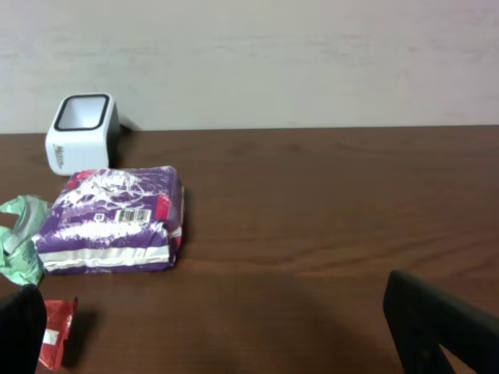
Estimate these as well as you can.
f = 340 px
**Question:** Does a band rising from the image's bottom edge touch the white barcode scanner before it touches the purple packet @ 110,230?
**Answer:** no

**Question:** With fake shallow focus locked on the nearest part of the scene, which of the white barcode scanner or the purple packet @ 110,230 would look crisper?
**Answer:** the purple packet

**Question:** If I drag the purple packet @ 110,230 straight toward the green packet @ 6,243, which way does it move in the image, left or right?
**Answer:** left

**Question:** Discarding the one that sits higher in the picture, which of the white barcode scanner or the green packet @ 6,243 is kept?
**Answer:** the green packet

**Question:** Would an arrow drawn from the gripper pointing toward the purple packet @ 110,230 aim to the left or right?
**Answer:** left

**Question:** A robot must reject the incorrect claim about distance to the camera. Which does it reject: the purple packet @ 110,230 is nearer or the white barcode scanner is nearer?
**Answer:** the white barcode scanner is nearer

